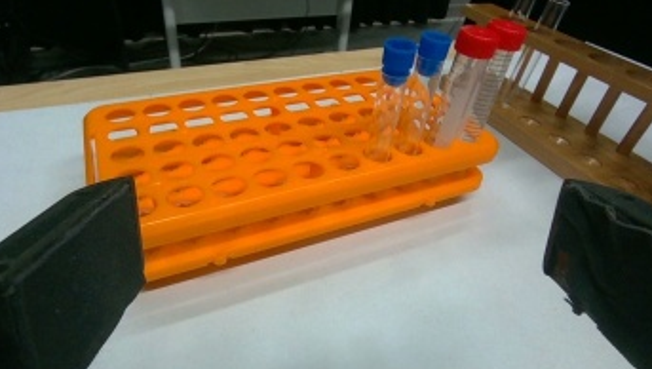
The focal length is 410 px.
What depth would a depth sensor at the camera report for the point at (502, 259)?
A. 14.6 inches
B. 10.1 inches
B. 10.1 inches
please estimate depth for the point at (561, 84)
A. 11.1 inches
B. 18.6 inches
B. 18.6 inches
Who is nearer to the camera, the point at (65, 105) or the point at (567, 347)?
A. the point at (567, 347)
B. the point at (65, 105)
A. the point at (567, 347)
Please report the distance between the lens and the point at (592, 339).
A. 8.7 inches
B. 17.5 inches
A. 8.7 inches
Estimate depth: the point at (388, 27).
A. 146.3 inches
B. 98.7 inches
B. 98.7 inches
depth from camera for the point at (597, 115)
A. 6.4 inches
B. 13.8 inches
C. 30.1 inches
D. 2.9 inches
B. 13.8 inches
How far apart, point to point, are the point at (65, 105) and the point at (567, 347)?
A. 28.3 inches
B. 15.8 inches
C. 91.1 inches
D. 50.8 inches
B. 15.8 inches
